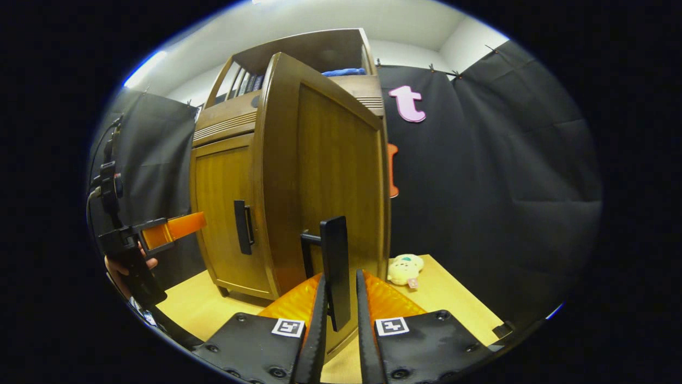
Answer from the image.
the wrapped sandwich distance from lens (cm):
wrapped sandwich not found
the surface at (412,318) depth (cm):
5.8
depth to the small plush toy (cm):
60.2
